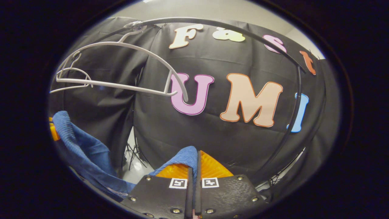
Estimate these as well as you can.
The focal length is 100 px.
1. what depth is the surface at [266, 92] at
Reply in plain English.
Measured from the camera, the surface at [266, 92] is 41.8 cm away.
2. what depth is the surface at [226, 73] at
Reply in plain English.
Measured from the camera, the surface at [226, 73] is 48.6 cm away.
3. what depth is the surface at [156, 119] at
Reply in plain English.
Measured from the camera, the surface at [156, 119] is 67.2 cm away.
4. what depth is the surface at [198, 74] at
Reply in plain English.
Measured from the camera, the surface at [198, 74] is 54.2 cm away.
